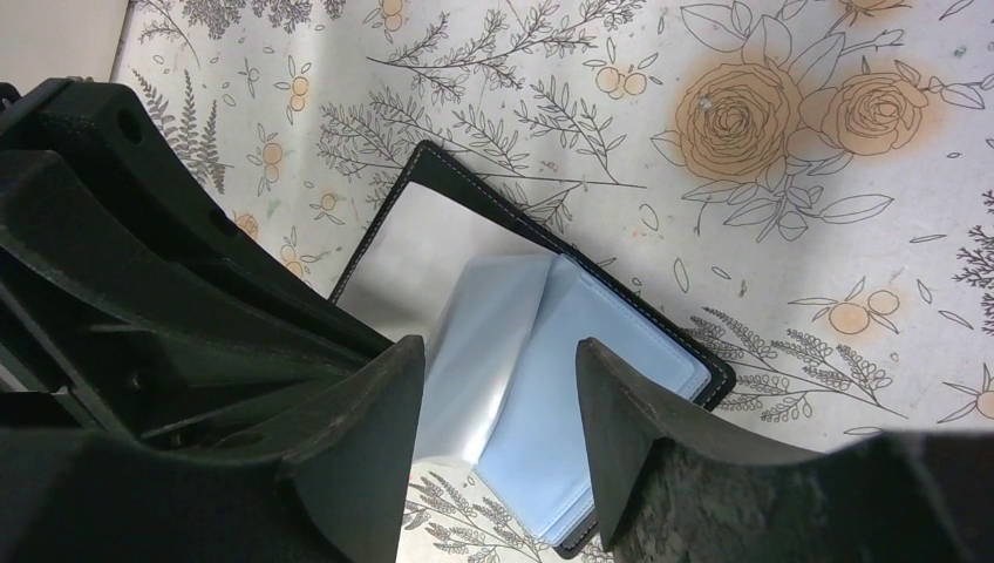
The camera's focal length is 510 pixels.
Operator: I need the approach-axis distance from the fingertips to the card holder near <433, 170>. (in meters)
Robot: Roughly 0.096 meters.
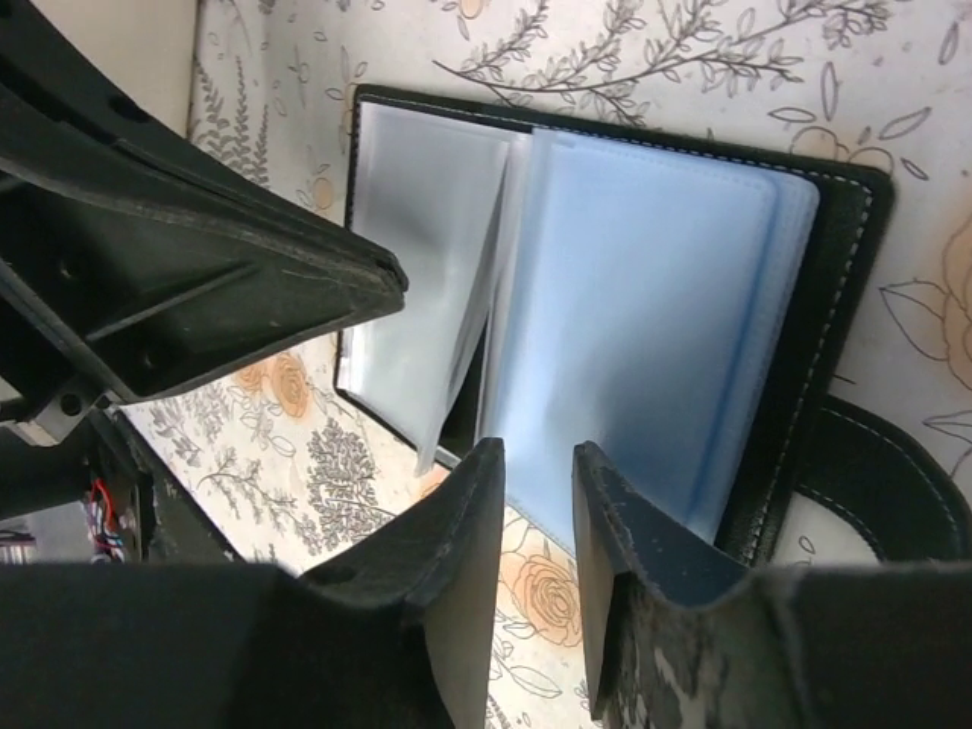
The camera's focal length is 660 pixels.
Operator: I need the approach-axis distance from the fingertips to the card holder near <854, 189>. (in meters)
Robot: Roughly 0.016 meters.
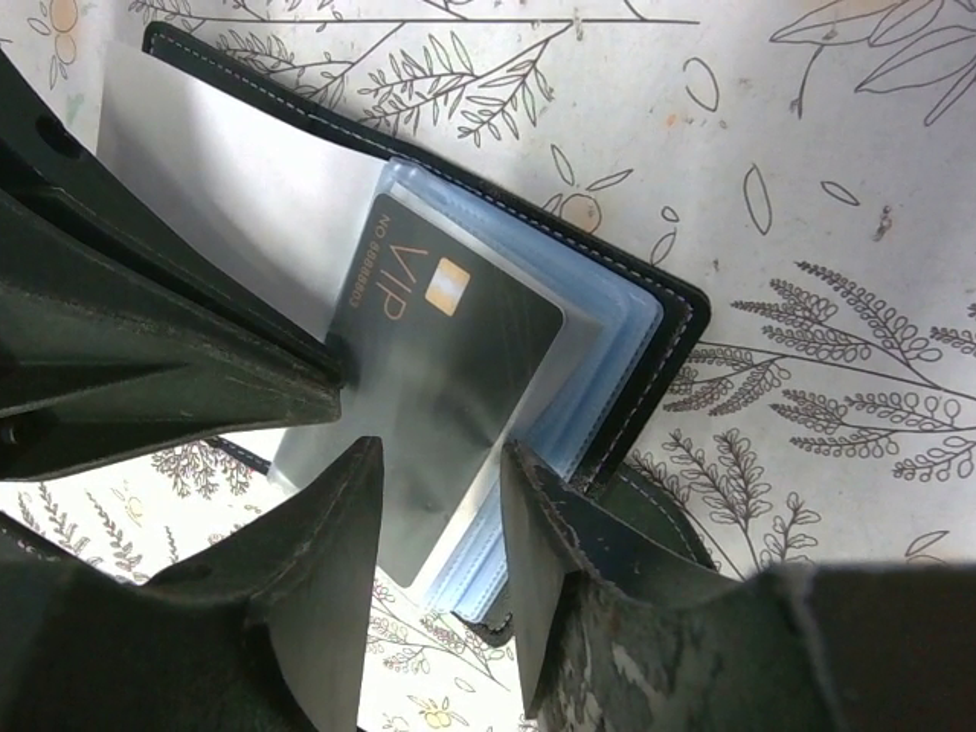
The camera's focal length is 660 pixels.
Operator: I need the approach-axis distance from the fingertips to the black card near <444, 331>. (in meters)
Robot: Roughly 0.023 meters.
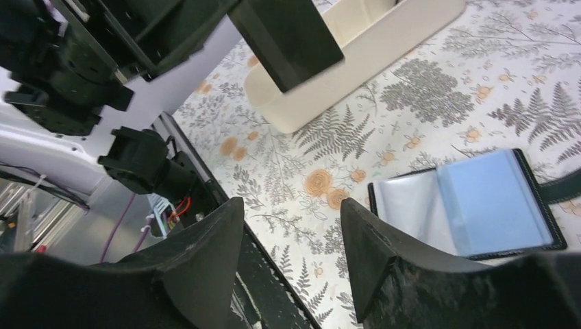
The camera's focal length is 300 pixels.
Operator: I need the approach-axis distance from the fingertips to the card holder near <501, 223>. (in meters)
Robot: Roughly 0.050 meters.
